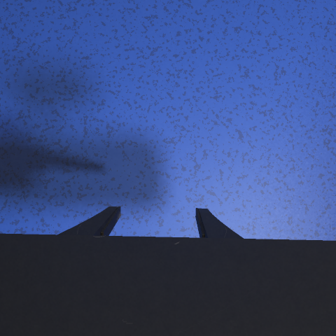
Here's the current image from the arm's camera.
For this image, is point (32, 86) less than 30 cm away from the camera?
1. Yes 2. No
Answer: 1
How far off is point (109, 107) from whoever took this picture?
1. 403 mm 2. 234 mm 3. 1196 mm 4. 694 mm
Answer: 2
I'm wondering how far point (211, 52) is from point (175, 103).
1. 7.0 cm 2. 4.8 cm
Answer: 1
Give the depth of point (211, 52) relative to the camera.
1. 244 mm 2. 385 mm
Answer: 1
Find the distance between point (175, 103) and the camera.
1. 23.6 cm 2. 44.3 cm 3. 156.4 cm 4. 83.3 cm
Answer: 1
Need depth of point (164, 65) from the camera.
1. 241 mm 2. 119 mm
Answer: 1
